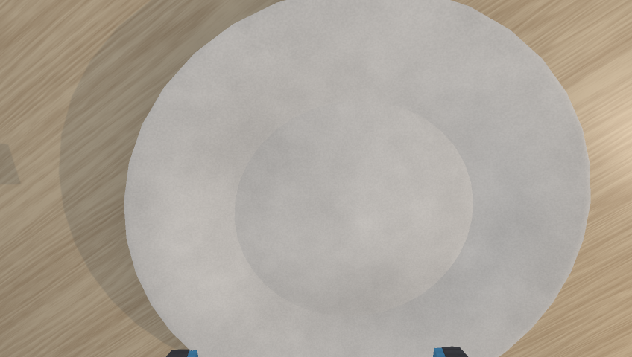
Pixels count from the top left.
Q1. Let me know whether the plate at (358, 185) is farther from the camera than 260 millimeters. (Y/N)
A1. N.

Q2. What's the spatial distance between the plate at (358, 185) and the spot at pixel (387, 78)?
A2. 52 millimeters.

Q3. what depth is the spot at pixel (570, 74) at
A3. 180 millimeters.

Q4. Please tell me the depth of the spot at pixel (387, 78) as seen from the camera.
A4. 170 millimeters.

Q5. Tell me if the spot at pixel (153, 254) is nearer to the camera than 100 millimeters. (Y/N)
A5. N.

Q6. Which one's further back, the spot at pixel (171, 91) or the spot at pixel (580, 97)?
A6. The spot at pixel (580, 97).

